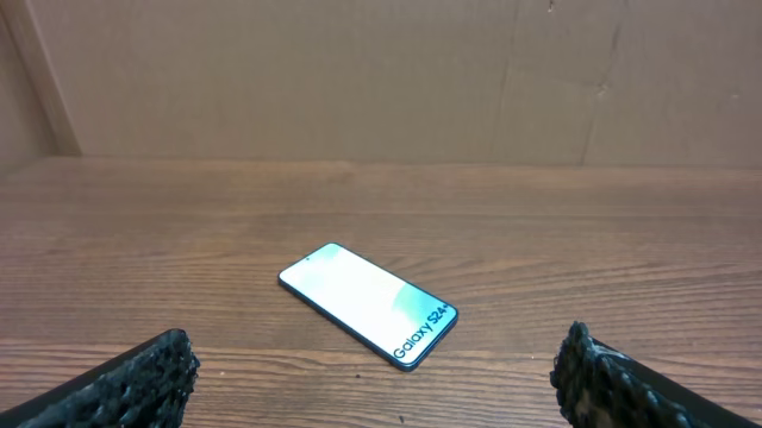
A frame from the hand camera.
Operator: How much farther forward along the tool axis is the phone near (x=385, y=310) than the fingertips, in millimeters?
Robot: 189
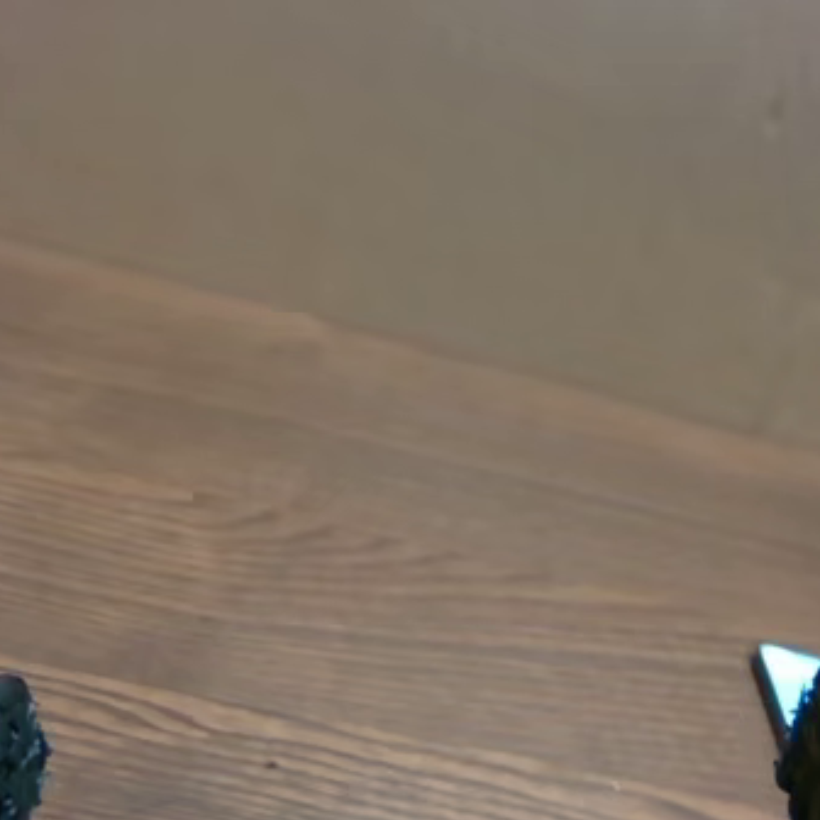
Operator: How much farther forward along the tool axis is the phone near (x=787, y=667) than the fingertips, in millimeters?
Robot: 230
